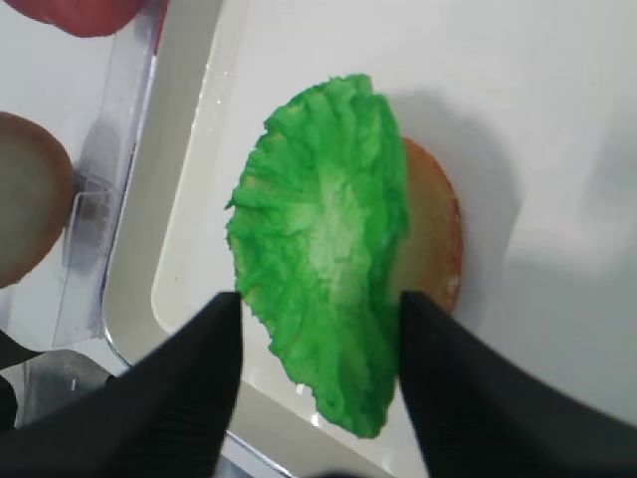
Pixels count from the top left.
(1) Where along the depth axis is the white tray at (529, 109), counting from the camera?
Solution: 17.6cm
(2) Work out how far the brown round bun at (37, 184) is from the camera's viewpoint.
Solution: 25.0cm
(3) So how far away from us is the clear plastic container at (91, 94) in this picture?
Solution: 27.5cm
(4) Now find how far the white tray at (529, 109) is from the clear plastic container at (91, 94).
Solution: 22.9cm
